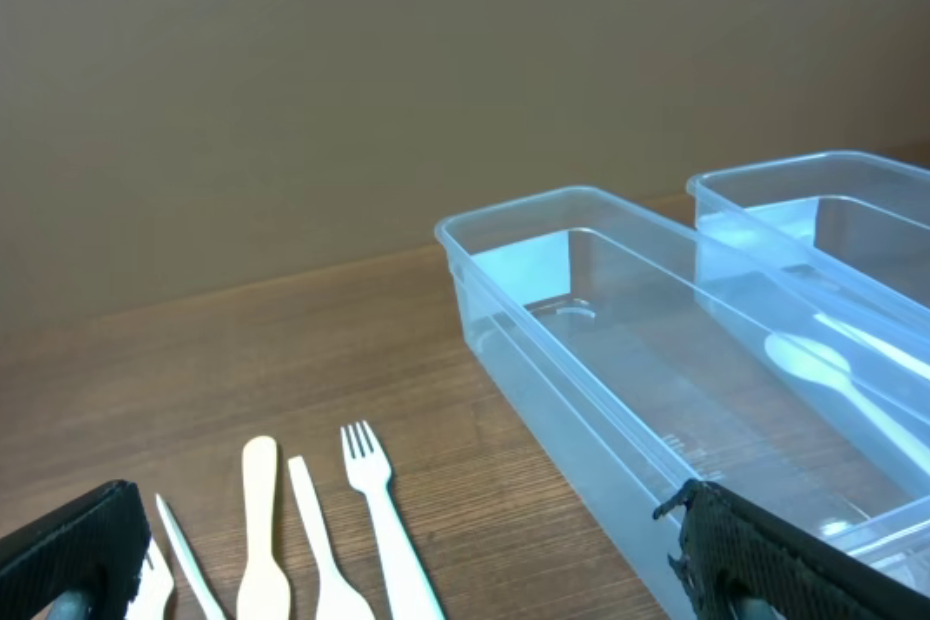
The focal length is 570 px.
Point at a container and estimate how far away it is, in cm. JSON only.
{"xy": [677, 375], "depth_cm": 37.9}
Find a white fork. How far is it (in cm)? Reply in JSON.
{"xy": [402, 579], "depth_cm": 28.0}
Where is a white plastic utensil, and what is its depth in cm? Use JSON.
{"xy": [336, 593], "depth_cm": 27.8}
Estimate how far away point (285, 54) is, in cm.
51.3
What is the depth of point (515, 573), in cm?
27.3
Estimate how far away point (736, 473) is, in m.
0.303
